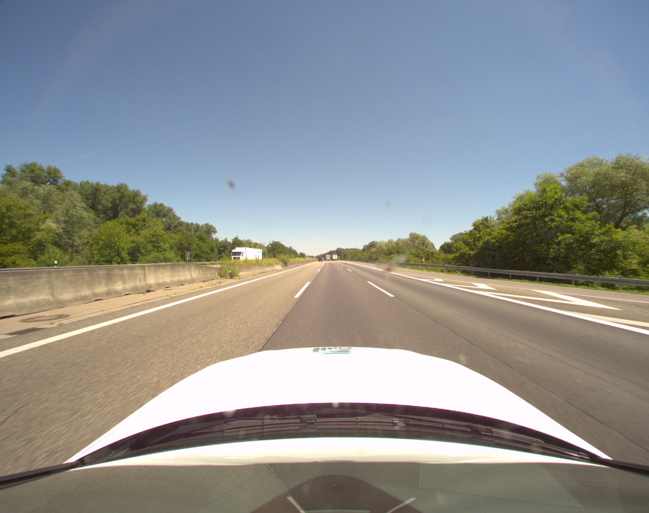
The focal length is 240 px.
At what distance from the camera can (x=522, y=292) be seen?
9967 millimetres

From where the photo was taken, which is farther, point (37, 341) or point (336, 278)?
point (336, 278)

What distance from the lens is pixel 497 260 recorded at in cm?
2132

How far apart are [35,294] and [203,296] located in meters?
4.38

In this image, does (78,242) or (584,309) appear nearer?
(584,309)

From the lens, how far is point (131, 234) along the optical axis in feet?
138

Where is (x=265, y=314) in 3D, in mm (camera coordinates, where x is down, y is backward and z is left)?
(1587, -6507, 1699)

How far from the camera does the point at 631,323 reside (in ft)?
17.3

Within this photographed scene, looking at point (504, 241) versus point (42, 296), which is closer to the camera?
point (42, 296)

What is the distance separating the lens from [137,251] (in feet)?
131

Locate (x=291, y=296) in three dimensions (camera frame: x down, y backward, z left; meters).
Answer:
(1.61, -9.57, 1.47)

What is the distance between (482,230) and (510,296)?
24.7 metres

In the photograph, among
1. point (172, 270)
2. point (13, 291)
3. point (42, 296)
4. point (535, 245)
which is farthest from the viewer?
point (535, 245)

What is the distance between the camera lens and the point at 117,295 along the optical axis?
9219mm

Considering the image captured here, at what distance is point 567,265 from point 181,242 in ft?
197

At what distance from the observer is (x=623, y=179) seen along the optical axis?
56.7 feet

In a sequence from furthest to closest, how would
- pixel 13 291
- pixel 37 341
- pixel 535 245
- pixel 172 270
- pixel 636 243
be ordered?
pixel 535 245
pixel 636 243
pixel 172 270
pixel 13 291
pixel 37 341

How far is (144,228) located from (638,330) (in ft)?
184

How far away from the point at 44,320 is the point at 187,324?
381 centimetres

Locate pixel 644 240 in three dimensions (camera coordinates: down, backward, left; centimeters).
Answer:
(-95, -1572, -2041)

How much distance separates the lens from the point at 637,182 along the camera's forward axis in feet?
57.9

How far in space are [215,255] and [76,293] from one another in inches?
2681

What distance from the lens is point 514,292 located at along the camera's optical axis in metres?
10.1
